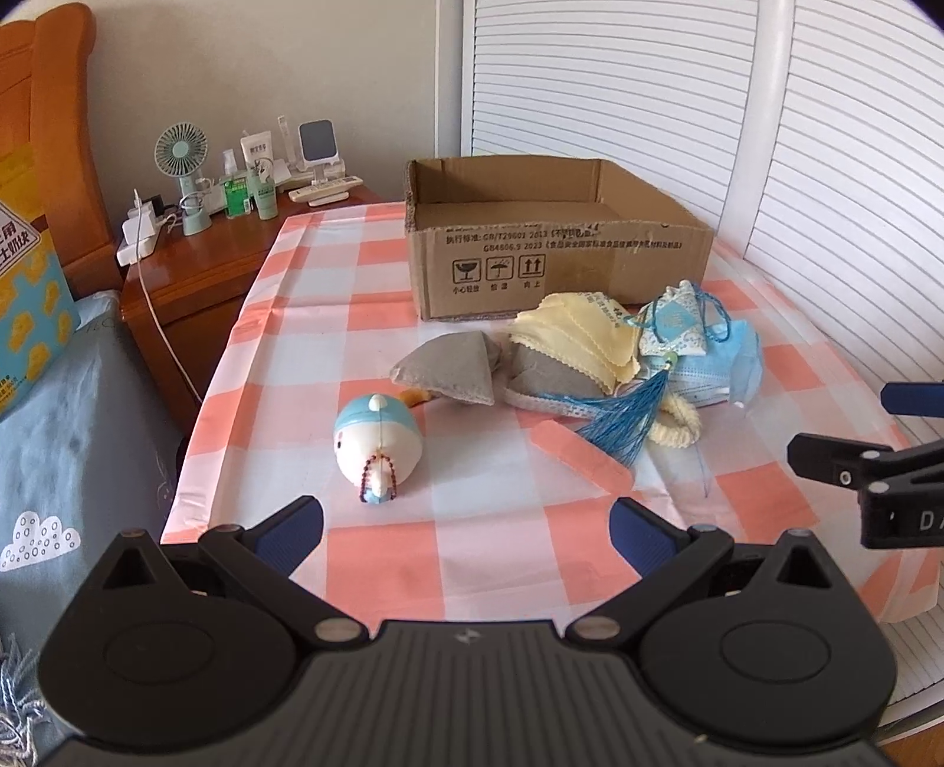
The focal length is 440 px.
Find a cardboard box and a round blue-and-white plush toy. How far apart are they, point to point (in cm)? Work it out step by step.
Cardboard box: at (502, 232), depth ≈ 28.6 cm
Round blue-and-white plush toy: at (378, 441), depth ≈ 19.9 cm
Gap in the image plane ≈ 14.7 cm
Depth gap = 28.6 - 19.9 = 8.7 cm
Distance = √(gap in the image plane² + depth gap²) = √(14.7² + 8.7²) = 17.1 cm
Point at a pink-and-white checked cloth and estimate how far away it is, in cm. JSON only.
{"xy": [493, 531], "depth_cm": 20.7}
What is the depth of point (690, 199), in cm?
55.8
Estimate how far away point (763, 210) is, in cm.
43.2
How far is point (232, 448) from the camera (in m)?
0.235
